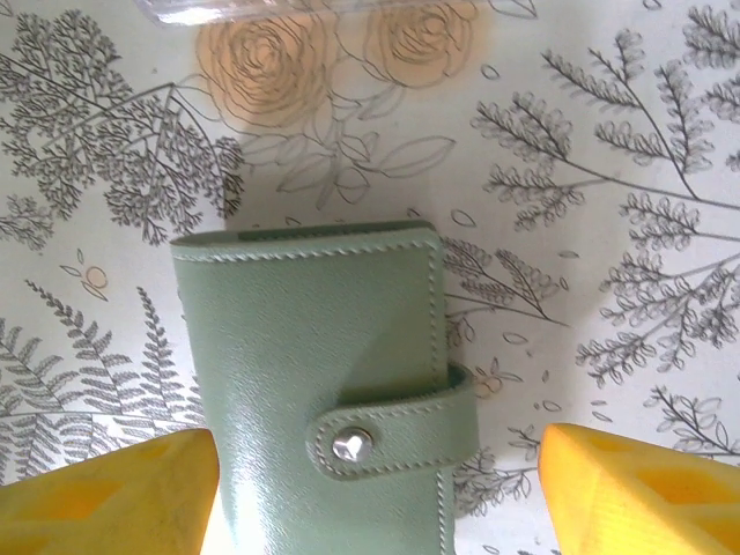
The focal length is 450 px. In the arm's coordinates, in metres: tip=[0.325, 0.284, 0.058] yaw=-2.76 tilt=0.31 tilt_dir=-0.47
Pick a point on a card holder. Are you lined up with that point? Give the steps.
Card holder: at (325, 348)
Where the gripper would land: (393, 405)
Gap right in the image ≈ -0.017 m
Gap up in the image ≈ 0.013 m
Image right, in the arm's axes = (cos(yaw), sin(yaw)) = (cos(-2.76), sin(-2.76)) = (-0.928, -0.372)
Image up, in the arm's axes = (-sin(yaw), cos(yaw)) = (0.372, -0.928)
Move = gap right · image right + gap up · image up = -0.017 · (-0.928, -0.372) + 0.013 · (0.372, -0.928) = (0.021, -0.006) m
Goal = tip + move = (0.325, 0.284) + (0.021, -0.006) = (0.346, 0.278) m
Length of the move = √(0.021² + (-0.006)²) = 0.022 m
Lined up (within 0.02 m)? 0.022 ≥ 0.02, so no
